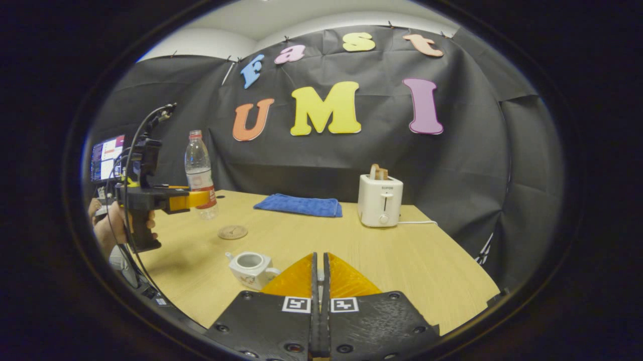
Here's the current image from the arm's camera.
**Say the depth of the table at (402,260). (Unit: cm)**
28.5 centimeters

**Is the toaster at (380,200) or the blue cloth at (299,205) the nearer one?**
the toaster

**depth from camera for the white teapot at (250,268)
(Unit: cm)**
18.3 centimeters

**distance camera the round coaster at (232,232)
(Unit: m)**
0.393 meters

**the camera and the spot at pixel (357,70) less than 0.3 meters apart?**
no

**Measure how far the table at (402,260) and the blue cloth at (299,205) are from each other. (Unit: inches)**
18.3 inches

